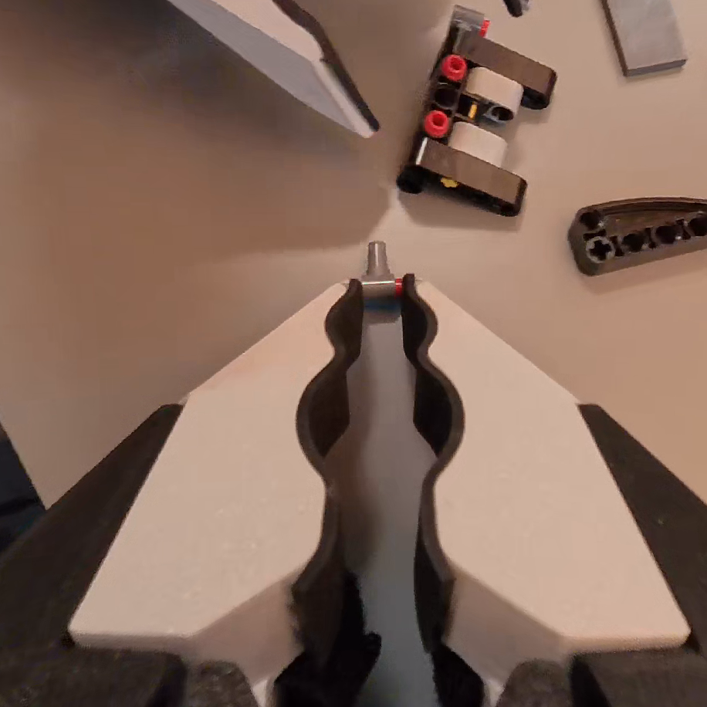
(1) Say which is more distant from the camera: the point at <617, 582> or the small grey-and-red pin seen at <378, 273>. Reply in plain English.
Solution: Depth comparison of the point at <617, 582> and the small grey-and-red pin seen at <378, 273>: the farther is the small grey-and-red pin seen at <378, 273>.
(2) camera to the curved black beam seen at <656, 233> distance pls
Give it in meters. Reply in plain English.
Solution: The z-distance from the camera to the curved black beam seen at <656, 233> is 0.147 m.
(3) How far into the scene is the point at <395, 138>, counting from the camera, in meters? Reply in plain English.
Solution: In this image, the depth of the point at <395, 138> is roughly 0.166 m.
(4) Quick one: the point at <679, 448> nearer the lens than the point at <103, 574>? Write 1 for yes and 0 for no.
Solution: 0
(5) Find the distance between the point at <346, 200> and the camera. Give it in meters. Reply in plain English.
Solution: By my estimate, the point at <346, 200> is 0.164 m from the camera.
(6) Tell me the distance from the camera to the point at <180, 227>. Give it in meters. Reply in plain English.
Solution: The depth of the point at <180, 227> is 0.168 m.
